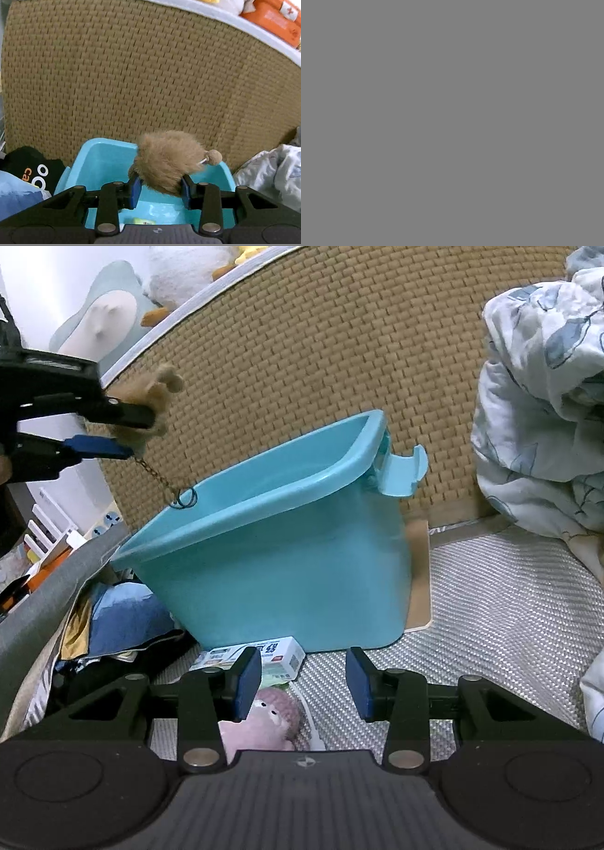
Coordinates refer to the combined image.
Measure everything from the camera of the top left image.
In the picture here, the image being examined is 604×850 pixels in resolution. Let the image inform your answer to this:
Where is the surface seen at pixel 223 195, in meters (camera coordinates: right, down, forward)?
(0.040, 0.040, 0.087)

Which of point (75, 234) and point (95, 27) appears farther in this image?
point (95, 27)

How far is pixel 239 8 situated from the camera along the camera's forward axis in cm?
33.2

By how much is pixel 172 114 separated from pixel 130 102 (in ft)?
0.296

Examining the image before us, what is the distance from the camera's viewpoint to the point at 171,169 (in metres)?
0.124

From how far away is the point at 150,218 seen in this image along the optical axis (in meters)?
0.344

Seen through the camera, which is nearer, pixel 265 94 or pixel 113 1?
pixel 113 1

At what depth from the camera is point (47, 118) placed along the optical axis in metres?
0.357

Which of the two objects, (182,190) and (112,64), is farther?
(112,64)

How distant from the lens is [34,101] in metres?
0.337

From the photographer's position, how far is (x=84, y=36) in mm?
292

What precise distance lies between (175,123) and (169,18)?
218 mm

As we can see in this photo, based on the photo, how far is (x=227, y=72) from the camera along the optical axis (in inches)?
13.66

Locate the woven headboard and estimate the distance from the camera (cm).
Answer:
(137,67), 33.1 cm

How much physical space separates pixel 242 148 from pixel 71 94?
428 mm

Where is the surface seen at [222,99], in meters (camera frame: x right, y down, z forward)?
(0.158, -0.051, 0.373)

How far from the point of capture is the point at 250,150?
430 mm

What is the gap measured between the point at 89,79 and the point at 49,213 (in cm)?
30.6
